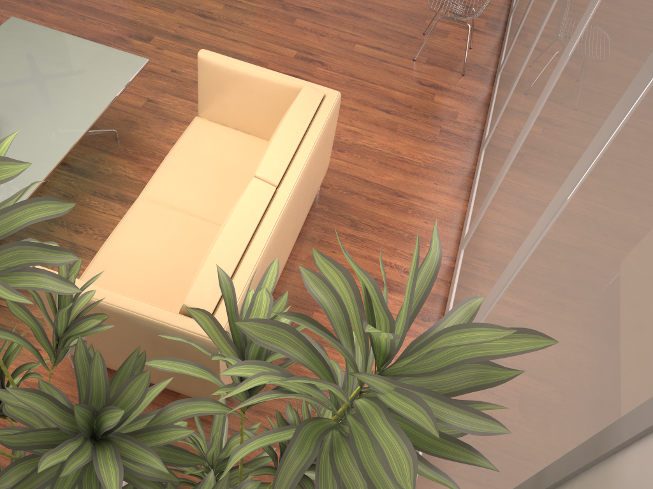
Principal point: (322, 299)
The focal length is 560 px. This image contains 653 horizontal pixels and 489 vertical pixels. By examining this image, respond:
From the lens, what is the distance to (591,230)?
4.97ft

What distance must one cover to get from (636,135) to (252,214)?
160 centimetres

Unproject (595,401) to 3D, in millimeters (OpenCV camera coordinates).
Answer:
(571, 214, 1175)

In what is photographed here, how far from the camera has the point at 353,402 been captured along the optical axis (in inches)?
48.5

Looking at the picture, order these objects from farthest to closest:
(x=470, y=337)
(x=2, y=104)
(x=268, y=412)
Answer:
1. (x=2, y=104)
2. (x=268, y=412)
3. (x=470, y=337)

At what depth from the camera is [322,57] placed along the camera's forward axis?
4.73m

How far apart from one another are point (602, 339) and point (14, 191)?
8.93 feet

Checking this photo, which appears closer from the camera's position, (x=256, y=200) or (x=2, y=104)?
(x=256, y=200)

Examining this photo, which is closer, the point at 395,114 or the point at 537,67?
the point at 537,67

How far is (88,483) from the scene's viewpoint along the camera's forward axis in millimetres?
1447

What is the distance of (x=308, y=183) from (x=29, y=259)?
1847 millimetres

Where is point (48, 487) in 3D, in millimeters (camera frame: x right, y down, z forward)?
(-740, 509, 1518)

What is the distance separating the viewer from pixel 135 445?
4.65 feet

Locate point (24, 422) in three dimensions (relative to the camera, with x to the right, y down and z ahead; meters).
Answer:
(-0.86, 0.36, 1.62)

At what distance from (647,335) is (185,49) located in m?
4.40

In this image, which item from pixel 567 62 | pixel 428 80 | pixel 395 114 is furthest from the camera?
pixel 428 80

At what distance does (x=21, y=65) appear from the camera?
10.9 ft

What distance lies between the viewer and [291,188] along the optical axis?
273 centimetres

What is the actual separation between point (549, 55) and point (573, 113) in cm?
102

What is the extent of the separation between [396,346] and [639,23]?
4.40 ft

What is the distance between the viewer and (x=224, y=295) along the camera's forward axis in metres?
1.60

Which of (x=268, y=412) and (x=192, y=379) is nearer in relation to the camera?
(x=192, y=379)

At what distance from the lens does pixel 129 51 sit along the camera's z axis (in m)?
4.42
